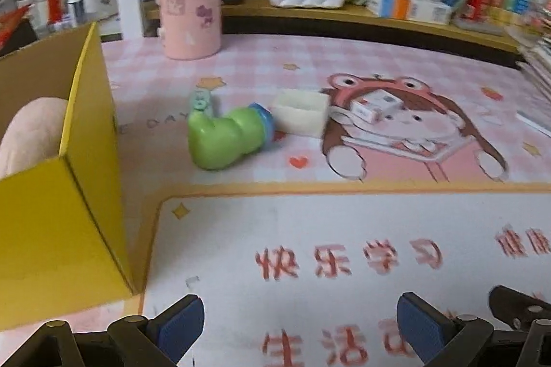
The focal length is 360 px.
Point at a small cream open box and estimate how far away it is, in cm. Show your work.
Location: (301, 114)
Endpoints: (270, 107), (328, 116)
Size in the image = sqrt((328 - 270)**2 + (116 - 107)**2) = 59 px
True size ~ 5.5 cm
Depth = focal length * true size / size in the image = 360 * 5.5 / 59 = 33.6 cm
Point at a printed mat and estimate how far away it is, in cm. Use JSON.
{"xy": [349, 227], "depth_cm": 27.4}
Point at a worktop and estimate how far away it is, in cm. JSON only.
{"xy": [252, 53], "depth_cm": 47.9}
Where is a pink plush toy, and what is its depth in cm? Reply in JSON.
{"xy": [30, 140], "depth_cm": 21.7}
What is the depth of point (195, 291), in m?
0.23
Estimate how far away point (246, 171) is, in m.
0.30
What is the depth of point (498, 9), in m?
0.63
